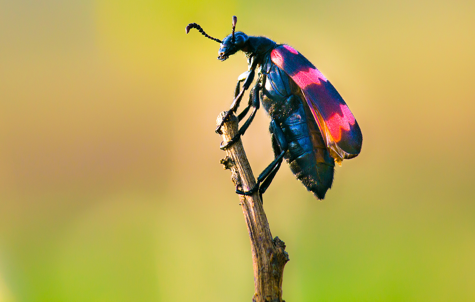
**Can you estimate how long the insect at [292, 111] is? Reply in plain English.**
Around 0.026m long.

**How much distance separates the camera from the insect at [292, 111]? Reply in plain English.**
The depth is 0.057m.

